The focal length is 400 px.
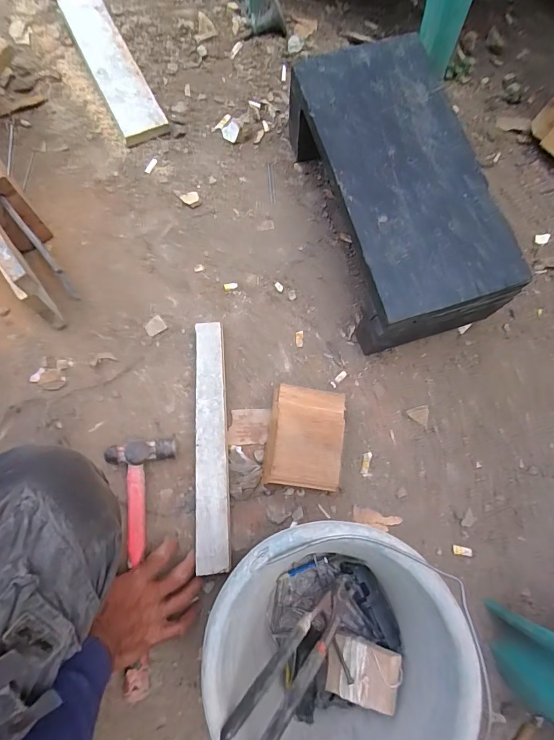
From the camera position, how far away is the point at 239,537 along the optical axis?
540mm

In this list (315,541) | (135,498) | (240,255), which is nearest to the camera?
(315,541)

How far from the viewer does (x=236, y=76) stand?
707 millimetres

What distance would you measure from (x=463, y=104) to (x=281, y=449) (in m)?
0.688

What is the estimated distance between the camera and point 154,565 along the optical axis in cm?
50.7

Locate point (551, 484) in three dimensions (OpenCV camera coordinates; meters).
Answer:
(0.393, 0.164, 0.571)

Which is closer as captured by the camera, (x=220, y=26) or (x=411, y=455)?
(x=411, y=455)

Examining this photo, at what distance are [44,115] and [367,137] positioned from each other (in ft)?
1.826

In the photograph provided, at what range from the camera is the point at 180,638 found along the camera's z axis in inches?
20.71

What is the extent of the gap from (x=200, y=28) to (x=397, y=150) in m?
0.463

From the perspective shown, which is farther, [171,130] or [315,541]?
[171,130]

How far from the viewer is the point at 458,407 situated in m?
0.597

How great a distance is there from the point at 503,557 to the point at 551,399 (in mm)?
242

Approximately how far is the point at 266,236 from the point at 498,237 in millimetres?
341

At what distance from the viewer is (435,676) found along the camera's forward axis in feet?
1.341

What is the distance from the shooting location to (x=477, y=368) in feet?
1.996

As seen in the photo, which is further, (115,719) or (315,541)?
(115,719)

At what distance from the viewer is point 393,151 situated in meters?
0.524

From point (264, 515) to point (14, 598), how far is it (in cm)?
32.5

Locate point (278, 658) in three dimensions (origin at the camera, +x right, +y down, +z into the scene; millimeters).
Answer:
(2, 305, 422)

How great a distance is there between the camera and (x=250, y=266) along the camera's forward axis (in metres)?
0.645

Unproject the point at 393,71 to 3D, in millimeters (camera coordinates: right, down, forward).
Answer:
(158, -404, 540)

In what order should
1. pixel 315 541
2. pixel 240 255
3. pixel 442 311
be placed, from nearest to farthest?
1. pixel 315 541
2. pixel 442 311
3. pixel 240 255
